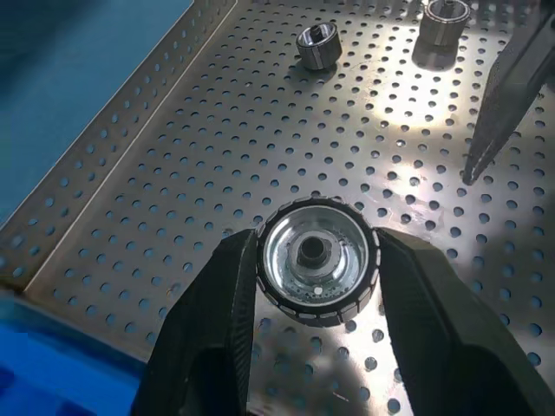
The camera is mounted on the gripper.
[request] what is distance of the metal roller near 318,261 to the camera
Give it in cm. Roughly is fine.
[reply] approx. 10 centimetres
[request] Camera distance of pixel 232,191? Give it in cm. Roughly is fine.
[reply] approx. 23 centimetres
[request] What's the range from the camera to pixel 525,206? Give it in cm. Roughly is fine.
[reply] approx. 21 centimetres
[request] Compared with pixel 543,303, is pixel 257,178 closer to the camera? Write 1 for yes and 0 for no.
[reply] 0
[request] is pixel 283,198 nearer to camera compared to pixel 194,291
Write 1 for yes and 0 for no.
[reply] 0
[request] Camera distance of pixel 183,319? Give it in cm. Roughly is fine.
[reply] approx. 7 centimetres
